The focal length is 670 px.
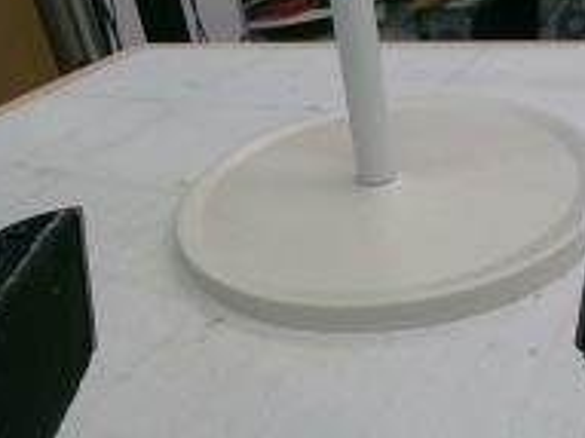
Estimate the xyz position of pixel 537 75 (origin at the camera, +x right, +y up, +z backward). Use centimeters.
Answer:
(16.0, 9.4, -44.1)

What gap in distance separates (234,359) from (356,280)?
57 mm

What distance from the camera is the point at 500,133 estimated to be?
0.351 meters

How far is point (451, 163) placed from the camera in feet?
1.083

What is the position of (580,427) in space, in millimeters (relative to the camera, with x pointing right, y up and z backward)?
(85, -61, -199)

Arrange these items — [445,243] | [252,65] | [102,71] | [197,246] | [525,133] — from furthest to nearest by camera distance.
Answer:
1. [102,71]
2. [252,65]
3. [525,133]
4. [197,246]
5. [445,243]

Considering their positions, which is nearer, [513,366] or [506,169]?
[513,366]

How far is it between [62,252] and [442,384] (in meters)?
0.163

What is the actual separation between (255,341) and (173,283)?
0.065 metres

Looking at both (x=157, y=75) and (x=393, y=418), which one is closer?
(x=393, y=418)

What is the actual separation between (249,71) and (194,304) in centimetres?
33.0

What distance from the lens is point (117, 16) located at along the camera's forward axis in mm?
1548

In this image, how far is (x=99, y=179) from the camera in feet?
1.422

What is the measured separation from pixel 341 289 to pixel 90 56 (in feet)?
6.996

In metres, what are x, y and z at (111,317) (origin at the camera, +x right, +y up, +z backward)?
(-0.081, -0.044, -0.294)

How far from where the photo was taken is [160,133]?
1.602 feet

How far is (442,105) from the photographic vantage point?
39.6cm

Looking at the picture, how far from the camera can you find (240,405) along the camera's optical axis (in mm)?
232

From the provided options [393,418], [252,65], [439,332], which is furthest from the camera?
[252,65]

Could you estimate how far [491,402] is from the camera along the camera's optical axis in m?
0.213

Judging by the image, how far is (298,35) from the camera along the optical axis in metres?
2.975

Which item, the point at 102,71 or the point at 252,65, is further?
the point at 102,71
